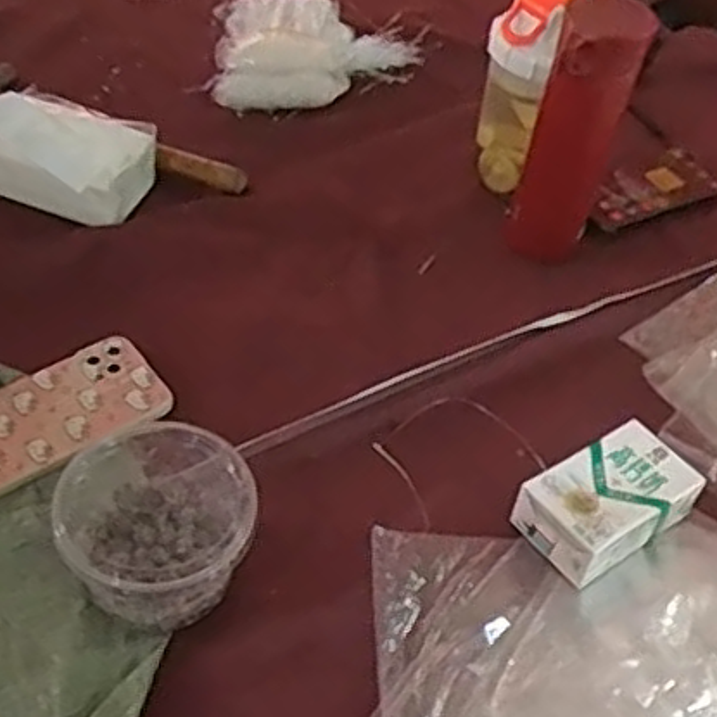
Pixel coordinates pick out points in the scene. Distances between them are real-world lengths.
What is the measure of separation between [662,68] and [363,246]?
45.3cm

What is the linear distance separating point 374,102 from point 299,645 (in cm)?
59.5

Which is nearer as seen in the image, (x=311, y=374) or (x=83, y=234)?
(x=311, y=374)

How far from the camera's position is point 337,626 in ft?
1.966

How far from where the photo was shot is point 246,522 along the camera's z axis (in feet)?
1.872

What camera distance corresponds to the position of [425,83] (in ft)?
3.490

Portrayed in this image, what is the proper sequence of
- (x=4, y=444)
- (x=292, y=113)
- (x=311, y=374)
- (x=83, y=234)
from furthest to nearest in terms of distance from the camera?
(x=292, y=113) → (x=83, y=234) → (x=311, y=374) → (x=4, y=444)

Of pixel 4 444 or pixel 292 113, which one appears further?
pixel 292 113

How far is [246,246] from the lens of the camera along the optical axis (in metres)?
0.823

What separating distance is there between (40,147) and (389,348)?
323 mm

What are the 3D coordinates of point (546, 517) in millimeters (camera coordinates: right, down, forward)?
(120, 102, 644)

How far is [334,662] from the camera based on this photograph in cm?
58.7

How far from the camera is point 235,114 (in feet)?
3.079

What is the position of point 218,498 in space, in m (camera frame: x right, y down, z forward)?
(-0.087, 0.087, 0.617)

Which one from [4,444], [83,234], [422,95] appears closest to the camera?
[4,444]

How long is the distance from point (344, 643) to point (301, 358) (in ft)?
0.754

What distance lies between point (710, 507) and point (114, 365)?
16.55 inches

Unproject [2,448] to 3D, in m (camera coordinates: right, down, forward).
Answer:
(-0.238, 0.060, 0.651)

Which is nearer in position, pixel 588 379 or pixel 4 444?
pixel 4 444

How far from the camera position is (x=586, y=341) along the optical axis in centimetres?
77.8

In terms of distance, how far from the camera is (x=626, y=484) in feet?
2.129

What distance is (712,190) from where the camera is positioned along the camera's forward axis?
928 millimetres

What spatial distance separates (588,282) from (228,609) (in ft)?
1.327
